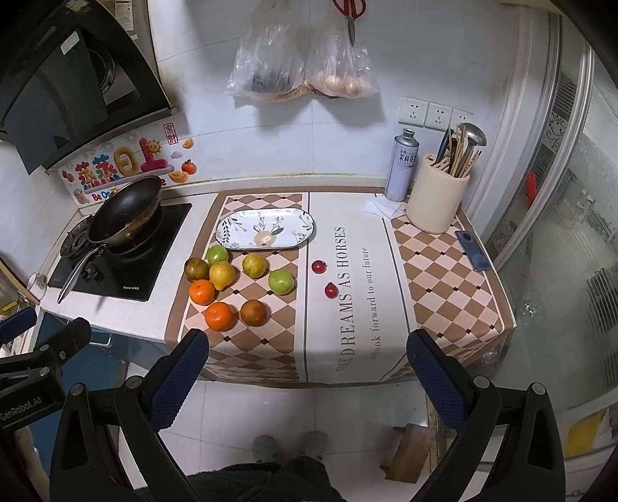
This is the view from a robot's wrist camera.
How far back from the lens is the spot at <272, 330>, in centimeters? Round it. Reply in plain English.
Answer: The spot at <272, 330> has a depth from the camera of 48 cm.
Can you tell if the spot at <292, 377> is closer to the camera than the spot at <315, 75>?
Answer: No
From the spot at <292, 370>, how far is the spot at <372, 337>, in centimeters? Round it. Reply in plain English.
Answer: Straight-line distance, the spot at <292, 370> to the spot at <372, 337>: 22 cm.
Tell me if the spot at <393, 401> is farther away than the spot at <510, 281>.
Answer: Yes
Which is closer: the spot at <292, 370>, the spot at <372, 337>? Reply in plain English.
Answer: In this photo, of the spot at <292, 370> and the spot at <372, 337>, the one closer to the camera is the spot at <372, 337>.
